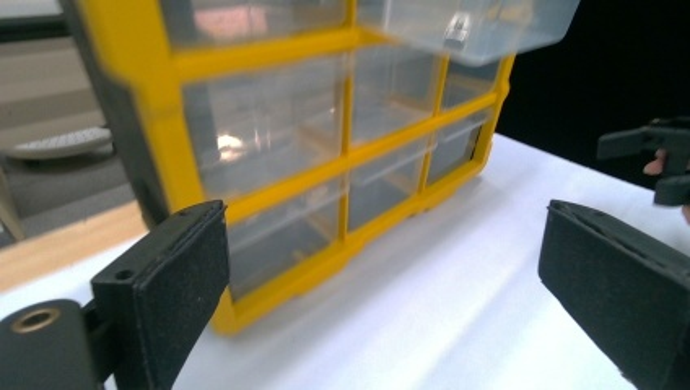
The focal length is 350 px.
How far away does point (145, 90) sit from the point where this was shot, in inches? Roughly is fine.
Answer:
6 inches
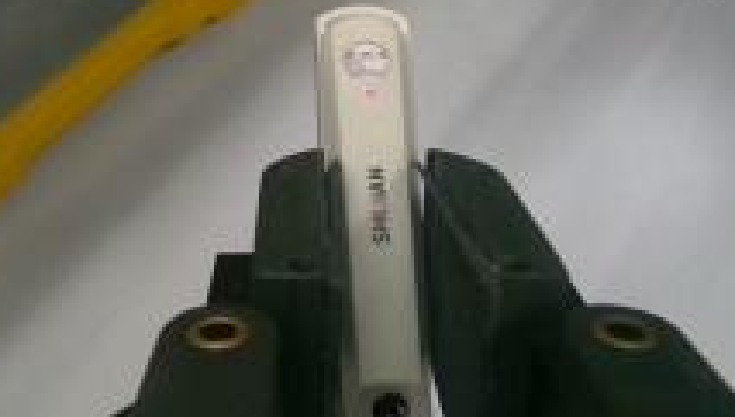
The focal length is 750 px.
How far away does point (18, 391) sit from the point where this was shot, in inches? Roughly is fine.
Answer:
10 inches
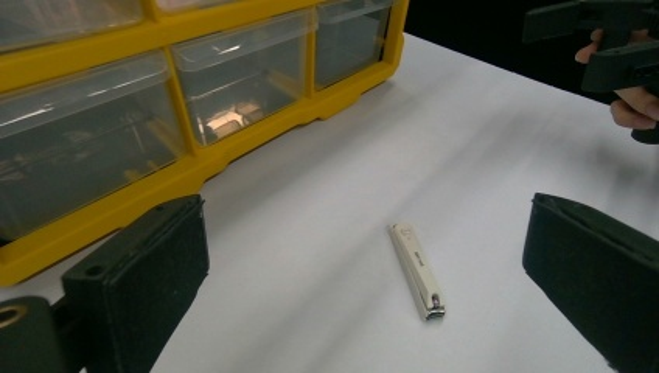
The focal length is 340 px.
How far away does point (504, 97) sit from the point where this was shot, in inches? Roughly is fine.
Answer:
15 inches
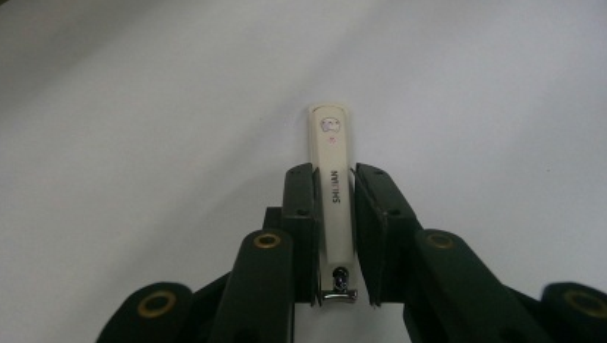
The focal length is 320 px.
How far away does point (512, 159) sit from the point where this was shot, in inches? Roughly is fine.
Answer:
5 inches
